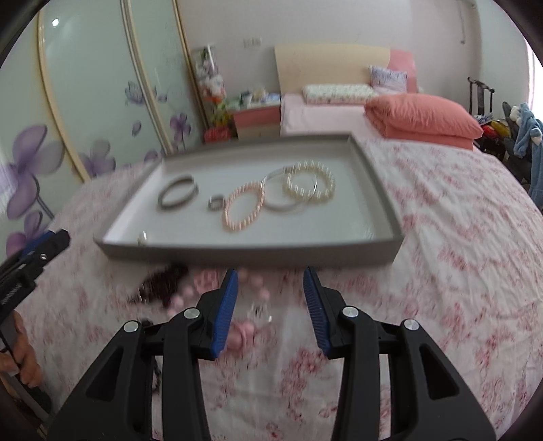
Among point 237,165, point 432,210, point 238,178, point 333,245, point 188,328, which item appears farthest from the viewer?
point 237,165

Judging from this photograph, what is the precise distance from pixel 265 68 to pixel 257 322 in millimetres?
2216

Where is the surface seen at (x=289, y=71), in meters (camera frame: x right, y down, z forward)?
(0.179, -1.430, 1.636)

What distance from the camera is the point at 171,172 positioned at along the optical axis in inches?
13.14

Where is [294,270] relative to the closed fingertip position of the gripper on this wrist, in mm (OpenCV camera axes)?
(18, 5, 40)

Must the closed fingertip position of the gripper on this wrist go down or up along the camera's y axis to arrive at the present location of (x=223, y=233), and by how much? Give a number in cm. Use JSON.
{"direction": "up", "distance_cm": 2.3}

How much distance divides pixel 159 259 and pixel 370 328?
0.620 feet

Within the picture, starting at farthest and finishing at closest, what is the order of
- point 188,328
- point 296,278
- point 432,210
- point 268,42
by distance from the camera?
point 268,42
point 432,210
point 296,278
point 188,328

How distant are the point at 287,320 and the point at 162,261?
132mm

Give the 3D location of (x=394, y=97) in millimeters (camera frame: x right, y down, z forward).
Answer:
(710, -707, 900)

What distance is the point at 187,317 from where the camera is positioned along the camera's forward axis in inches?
2.79

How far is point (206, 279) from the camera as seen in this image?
16.5cm

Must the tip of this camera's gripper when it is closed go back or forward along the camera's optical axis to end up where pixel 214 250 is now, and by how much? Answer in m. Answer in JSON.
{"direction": "forward", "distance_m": 0.028}

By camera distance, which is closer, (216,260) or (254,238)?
(216,260)

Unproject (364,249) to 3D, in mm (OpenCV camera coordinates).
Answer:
(68, 21, 142)

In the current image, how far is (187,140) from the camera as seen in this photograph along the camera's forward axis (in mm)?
1743

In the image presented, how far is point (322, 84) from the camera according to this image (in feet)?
5.44

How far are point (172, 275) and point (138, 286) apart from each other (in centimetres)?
5.0

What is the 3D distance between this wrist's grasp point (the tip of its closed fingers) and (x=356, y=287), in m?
0.07

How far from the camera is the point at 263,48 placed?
1.53 m

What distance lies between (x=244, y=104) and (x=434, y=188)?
6.231 ft

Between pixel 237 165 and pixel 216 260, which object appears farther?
pixel 237 165

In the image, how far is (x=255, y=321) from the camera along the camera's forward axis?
14.3 centimetres

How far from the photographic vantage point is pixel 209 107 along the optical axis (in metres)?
1.87

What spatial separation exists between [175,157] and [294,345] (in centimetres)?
33.7

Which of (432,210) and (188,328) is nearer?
(188,328)

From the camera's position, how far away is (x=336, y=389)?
0.10 meters
